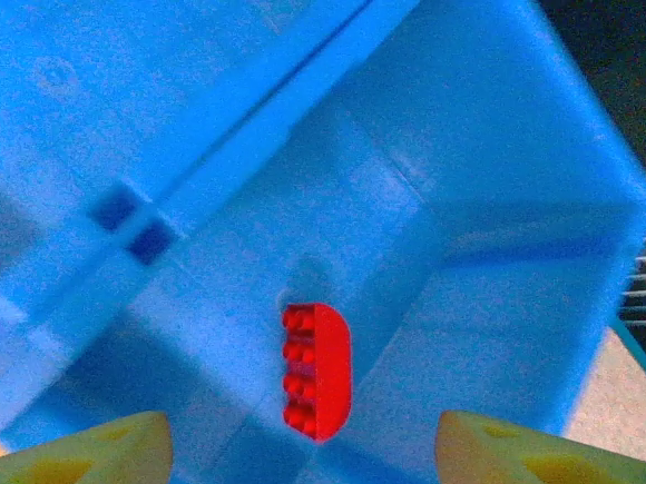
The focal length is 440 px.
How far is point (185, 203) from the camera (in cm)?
10.3
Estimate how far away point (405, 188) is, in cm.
27.1
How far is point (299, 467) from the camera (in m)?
0.226
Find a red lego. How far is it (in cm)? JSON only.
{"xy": [315, 349], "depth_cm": 20.5}
